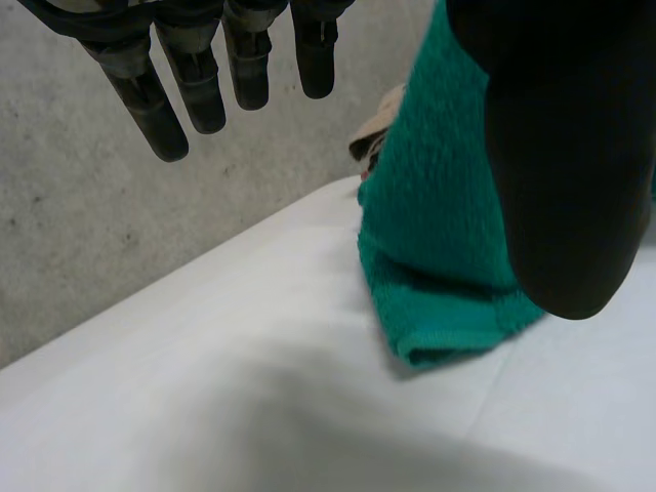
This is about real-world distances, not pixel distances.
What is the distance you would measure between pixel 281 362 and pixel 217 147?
1.757 feet

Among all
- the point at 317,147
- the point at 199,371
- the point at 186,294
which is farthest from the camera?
the point at 317,147

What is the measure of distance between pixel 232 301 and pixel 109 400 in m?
0.129

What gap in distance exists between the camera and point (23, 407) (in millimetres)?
333

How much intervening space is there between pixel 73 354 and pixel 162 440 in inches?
10.68

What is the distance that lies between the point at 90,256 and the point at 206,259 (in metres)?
0.155

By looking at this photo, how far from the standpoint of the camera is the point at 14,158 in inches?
19.37

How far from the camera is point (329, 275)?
350 millimetres

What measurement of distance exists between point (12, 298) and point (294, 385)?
45.5 cm

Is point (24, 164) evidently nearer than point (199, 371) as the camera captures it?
No

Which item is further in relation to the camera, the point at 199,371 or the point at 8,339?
the point at 8,339

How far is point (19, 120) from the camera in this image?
49.6 cm

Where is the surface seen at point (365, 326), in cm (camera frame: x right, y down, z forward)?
(2.2, 4.8, 24.9)

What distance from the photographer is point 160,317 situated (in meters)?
0.422

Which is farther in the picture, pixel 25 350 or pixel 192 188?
pixel 192 188

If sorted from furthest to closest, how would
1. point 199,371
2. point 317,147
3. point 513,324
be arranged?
1. point 317,147
2. point 199,371
3. point 513,324

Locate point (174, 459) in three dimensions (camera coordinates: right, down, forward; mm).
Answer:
(-75, 103, 195)

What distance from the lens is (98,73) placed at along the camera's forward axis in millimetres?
561

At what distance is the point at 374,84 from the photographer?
1017mm

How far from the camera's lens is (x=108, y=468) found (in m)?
0.208

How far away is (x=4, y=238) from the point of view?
1.582 feet

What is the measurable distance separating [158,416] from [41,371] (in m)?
0.255

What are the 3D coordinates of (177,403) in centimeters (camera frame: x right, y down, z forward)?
(-9.2, 9.4, 24.4)
